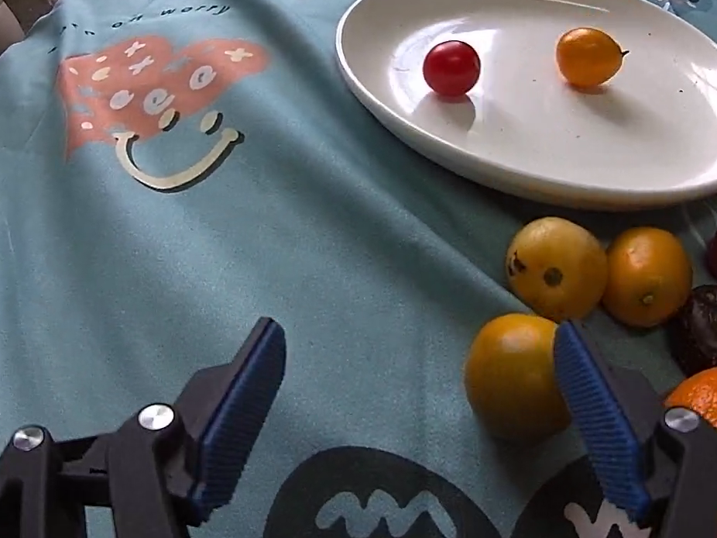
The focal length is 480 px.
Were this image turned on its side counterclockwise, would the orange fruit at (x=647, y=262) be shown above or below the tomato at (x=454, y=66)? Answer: above
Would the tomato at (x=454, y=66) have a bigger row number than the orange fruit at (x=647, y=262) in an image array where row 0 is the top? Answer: no
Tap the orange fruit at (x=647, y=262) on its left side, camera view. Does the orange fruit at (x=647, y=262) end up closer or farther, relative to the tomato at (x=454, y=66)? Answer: farther
